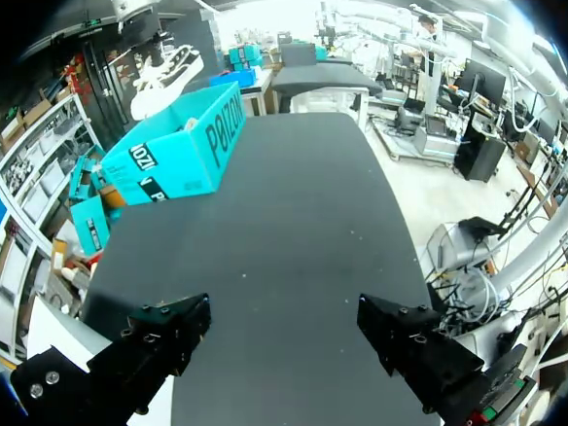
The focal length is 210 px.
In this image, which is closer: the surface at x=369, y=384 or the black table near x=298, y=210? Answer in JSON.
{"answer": "surface at x=369, y=384"}
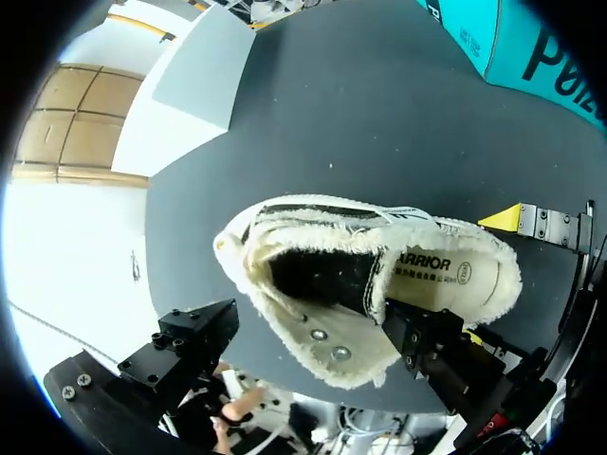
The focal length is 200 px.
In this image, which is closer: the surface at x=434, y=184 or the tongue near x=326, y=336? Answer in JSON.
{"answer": "tongue near x=326, y=336"}
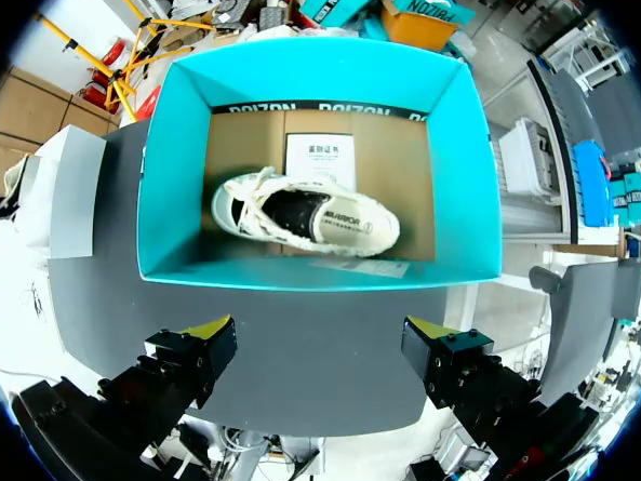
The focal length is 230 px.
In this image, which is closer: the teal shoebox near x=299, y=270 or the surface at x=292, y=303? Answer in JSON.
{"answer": "teal shoebox near x=299, y=270"}
